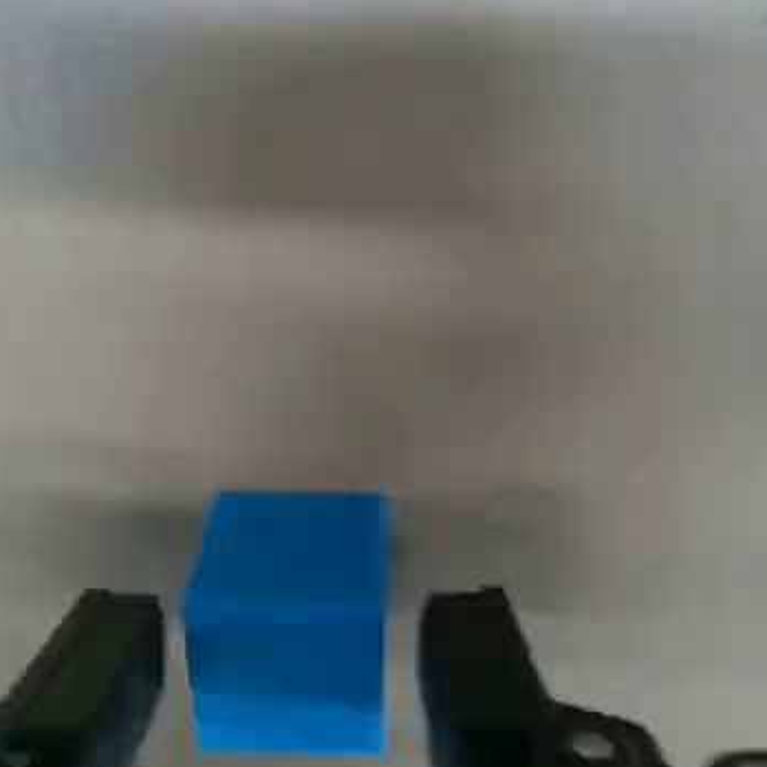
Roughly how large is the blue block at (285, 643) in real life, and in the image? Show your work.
Physical span ≈ 4.8 cm
Edges: (285, 492), (285, 752)
Span in the image = 752 - 492 = 260 px
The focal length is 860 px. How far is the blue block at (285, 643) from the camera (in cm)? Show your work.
Depth = focal length * physical span / span in the image = 860 * 4.8 / 260 = 15.9 cm
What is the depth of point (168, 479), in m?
0.172
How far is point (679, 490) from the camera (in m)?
0.168
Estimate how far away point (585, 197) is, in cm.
14.6
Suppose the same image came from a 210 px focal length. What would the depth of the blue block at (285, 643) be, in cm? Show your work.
Depth = focal length * physical span / span in the image = 210 * 4.8 / 260 = 3.9 cm
